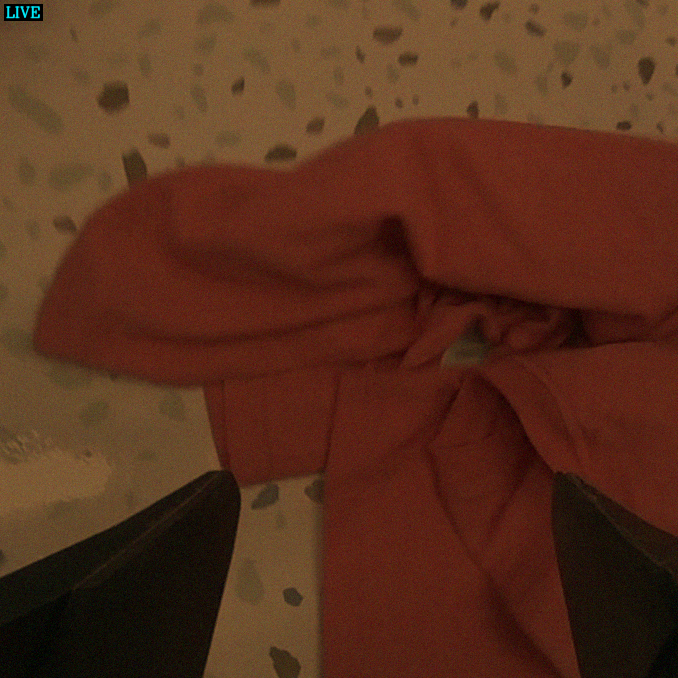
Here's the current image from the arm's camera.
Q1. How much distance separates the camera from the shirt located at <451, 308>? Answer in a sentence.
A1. From where the picture was taken, the shirt located at <451, 308> is about 33.9cm away.

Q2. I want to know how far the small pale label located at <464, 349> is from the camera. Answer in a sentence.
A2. The camera's distance to the small pale label located at <464, 349> comes out to 36.0cm.

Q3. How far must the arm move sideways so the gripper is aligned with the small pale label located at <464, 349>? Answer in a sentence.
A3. To line the gripper up with the small pale label located at <464, 349>, it needs to move 3.0cm to the right.

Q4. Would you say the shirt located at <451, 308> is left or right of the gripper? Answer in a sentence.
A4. Horizontally, the shirt located at <451, 308> is offset from the gripper to the right.

